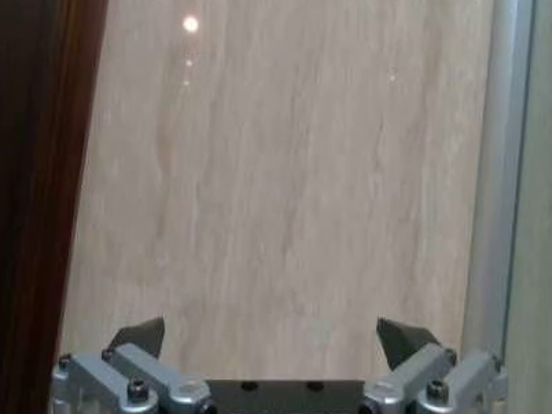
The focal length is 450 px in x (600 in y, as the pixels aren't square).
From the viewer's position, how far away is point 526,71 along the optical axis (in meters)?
0.593

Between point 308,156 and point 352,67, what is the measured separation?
0.108 metres

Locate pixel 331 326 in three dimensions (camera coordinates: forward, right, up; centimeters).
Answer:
(58.4, 7.1, -11.6)

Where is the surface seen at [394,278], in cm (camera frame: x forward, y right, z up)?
(60.1, 15.6, -7.1)

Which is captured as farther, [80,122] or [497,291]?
[497,291]

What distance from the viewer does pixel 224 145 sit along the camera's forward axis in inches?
21.92

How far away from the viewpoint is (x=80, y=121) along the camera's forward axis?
0.496 metres

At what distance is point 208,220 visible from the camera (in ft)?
1.813

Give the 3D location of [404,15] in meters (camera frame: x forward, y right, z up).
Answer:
(0.604, 0.173, 0.195)

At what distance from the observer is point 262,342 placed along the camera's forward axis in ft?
1.855

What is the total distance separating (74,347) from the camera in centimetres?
51.8

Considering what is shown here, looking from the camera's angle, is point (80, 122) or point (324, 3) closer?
point (80, 122)

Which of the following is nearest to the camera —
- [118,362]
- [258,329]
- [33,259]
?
[118,362]

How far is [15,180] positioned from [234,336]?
0.343m

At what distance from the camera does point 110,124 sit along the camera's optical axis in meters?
0.528

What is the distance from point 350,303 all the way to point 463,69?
11.31 inches

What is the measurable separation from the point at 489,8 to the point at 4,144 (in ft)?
2.260

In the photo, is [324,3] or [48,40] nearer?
[48,40]

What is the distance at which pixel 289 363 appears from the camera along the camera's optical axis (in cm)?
57.1

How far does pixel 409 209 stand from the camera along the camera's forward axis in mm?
605

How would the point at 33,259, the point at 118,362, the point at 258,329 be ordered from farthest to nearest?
the point at 258,329 > the point at 33,259 > the point at 118,362

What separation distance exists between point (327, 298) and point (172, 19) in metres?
0.331

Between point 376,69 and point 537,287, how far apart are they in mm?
299
